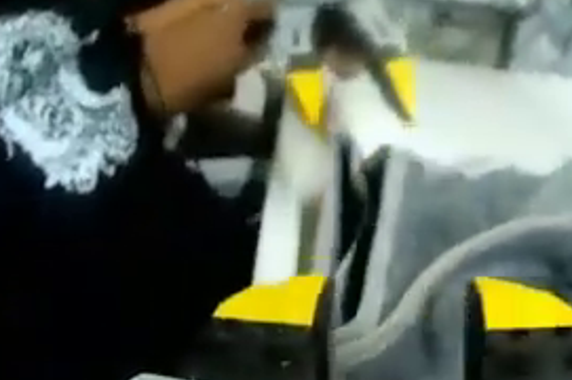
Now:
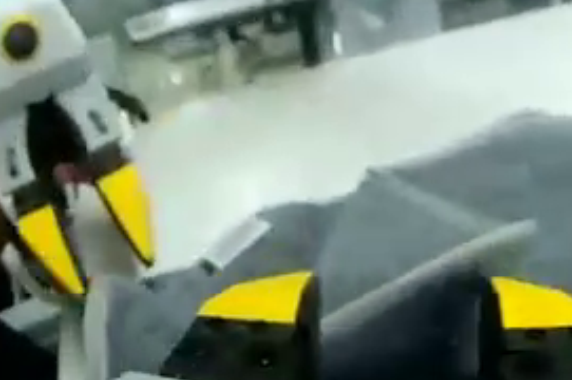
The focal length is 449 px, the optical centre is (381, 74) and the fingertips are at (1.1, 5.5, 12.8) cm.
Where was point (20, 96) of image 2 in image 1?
out of view
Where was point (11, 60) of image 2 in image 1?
out of view
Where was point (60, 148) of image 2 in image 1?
[338, 37]
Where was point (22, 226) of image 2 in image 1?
[293, 80]
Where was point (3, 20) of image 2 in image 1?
out of view
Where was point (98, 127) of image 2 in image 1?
[380, 32]
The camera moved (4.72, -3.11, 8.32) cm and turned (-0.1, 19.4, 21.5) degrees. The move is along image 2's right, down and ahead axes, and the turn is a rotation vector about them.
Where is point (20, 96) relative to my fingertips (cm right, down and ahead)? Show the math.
Same point in image 1: out of view, so can't triangulate
Estimated depth ≈ 19.5 cm
Right of the camera ≈ -20.7 cm
Down from the camera ≈ 1.2 cm
From the fingertips = (right, down, depth) - fingertips = (-20.7, 1.2, 19.5) - (1.1, 5.5, 12.8) = (-21.8, -4.3, 6.7) cm
Would closing now pinch that exact spot? no
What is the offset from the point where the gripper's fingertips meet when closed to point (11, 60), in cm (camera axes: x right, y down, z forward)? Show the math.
Same point in image 1: out of view, so can't triangulate
Estimated depth ≈ 18.5 cm
Right of the camera ≈ -20.5 cm
Down from the camera ≈ -0.8 cm
From the fingertips = (right, down, depth) - fingertips = (-20.5, -0.8, 18.5) - (1.1, 5.5, 12.8) = (-21.6, -6.3, 5.7) cm
Would closing now pinch that exact spot? no
